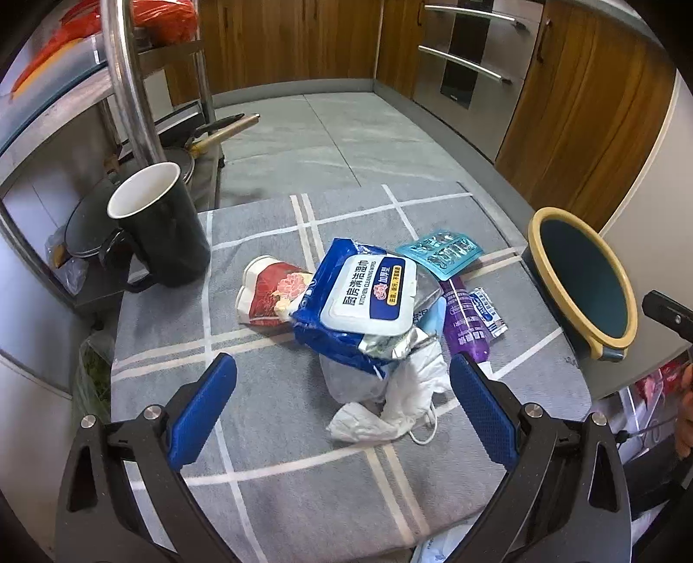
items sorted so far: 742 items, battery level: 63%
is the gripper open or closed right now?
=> it's open
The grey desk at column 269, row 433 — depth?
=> 18.6 centimetres
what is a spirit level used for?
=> it's used to check whether a surface is perfectly horizontal or vertical.
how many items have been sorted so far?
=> 742 items
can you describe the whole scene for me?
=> a table with a grey checked cloth stands in a kitchen, with a pile of packets and a crumpled white mask in the middle and a black mug off to the left. a dark bin with a yellowish rim is on the right, and a metal rack is on the left. wooden cabinets and a tiled floor are in the background.
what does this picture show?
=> it shows a gripper with blue pads over a cloth-covered table with a small heap of clutter on it, in a kitchen.
